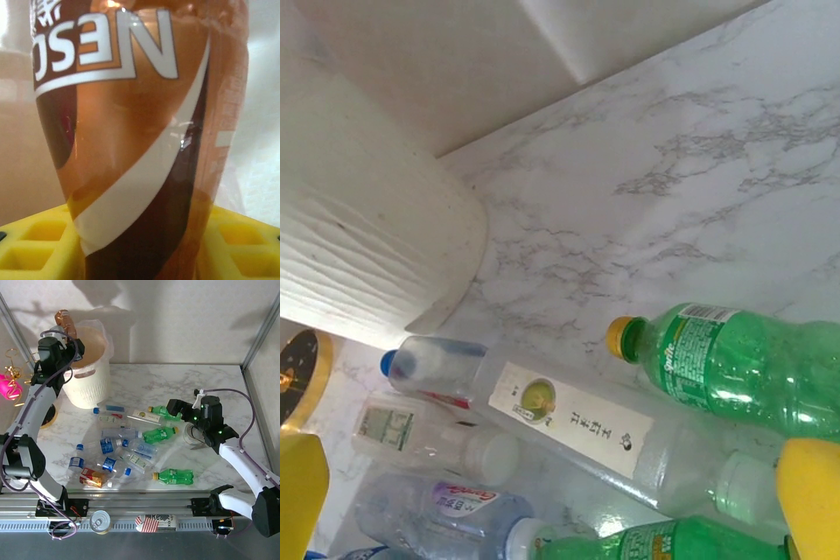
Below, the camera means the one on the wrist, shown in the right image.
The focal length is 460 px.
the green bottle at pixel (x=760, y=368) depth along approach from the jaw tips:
11.5 cm.
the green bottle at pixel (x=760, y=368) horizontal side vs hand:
Right.
